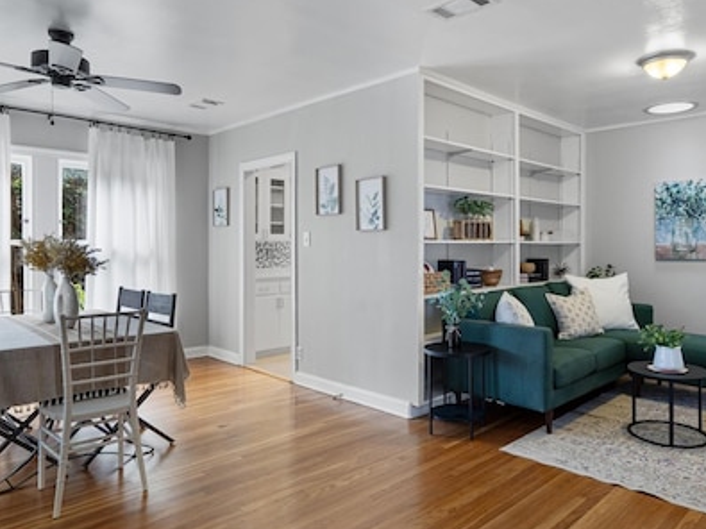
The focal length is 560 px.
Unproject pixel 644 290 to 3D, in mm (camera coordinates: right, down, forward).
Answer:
(2991, 267, 5474)

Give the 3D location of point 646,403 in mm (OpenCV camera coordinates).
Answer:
(2353, 1111, 4311)

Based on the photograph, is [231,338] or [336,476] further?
[231,338]

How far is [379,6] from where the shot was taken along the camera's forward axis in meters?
2.98

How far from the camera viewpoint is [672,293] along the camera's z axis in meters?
5.27

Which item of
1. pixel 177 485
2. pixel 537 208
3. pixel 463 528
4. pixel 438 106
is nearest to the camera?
pixel 463 528

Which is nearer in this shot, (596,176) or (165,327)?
(165,327)

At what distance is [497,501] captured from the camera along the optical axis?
2.83m

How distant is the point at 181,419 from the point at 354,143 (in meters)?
2.52

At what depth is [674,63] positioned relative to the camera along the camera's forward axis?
3.43m

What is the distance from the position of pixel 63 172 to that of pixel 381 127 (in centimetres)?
336

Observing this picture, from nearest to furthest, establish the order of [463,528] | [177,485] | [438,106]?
1. [463,528]
2. [177,485]
3. [438,106]

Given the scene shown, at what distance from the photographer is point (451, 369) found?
421 cm

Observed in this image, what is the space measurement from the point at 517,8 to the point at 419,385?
265 centimetres

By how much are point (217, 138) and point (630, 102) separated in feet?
14.4

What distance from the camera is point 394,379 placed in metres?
4.36

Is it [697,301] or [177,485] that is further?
[697,301]

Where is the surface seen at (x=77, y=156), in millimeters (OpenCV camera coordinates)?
(-2671, -1071, 5793)

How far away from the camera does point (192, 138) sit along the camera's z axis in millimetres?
6560

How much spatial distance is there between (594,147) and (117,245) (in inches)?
201

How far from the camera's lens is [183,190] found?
21.4 feet

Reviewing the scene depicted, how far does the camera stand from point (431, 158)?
4.65 m

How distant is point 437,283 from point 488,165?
144 cm
